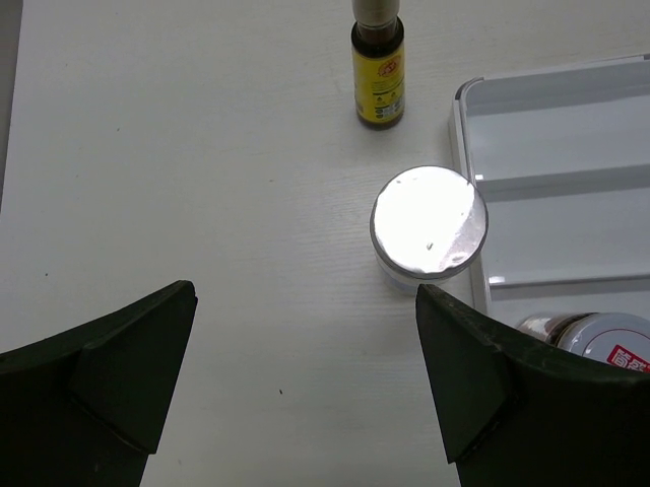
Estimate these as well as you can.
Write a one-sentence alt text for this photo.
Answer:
A dark two-fingered gripper hovers over a pale table with a small bottle, a round-lidded jar and a light tray holding another jar.
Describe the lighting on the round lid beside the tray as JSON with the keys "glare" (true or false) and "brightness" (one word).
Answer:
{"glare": true, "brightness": "bright"}
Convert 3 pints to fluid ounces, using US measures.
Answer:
48 US fluid ounces
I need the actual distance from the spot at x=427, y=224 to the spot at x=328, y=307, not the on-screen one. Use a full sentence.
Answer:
The 3D distance between the spot at x=427, y=224 and the spot at x=328, y=307 comes to 6.6 inches.
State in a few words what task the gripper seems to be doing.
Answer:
Picking up or sorting small containers
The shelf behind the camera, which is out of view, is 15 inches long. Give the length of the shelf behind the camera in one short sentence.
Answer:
The shelf is 15 inches long.
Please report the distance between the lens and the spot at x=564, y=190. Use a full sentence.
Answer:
The spot at x=564, y=190 sits 12.8 inches from the camera.
